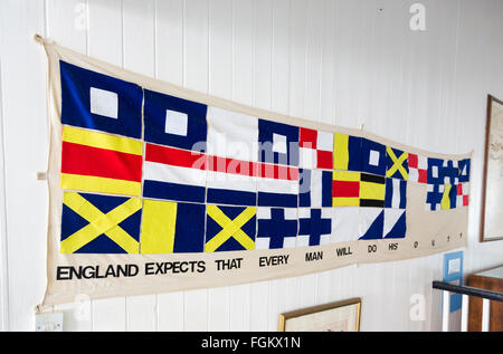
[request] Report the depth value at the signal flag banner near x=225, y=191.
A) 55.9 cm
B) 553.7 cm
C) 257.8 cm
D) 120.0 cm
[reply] C
